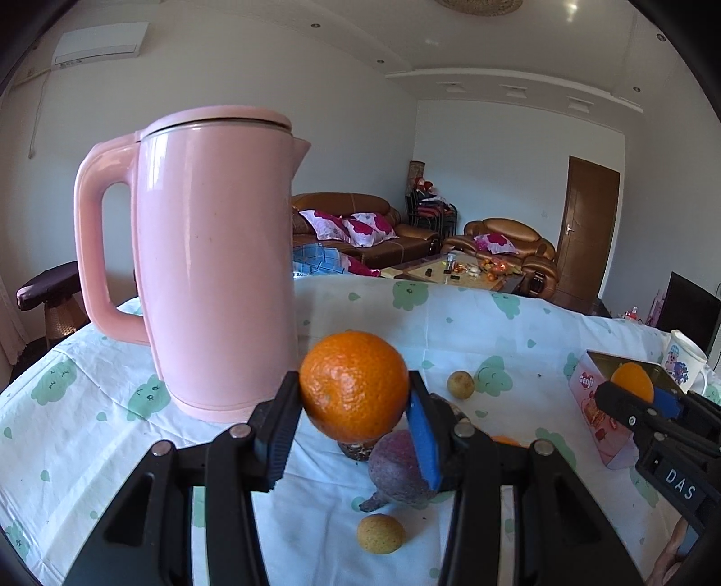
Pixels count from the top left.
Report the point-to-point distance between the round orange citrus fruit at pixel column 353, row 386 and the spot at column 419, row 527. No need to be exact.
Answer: ~0.12 m
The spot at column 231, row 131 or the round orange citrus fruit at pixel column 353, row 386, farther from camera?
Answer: the spot at column 231, row 131
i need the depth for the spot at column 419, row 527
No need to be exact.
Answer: ~0.13 m
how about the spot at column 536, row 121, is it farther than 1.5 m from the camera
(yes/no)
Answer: yes
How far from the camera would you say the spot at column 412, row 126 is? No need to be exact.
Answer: ~3.91 m
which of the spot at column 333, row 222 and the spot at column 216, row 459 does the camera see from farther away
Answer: the spot at column 333, row 222
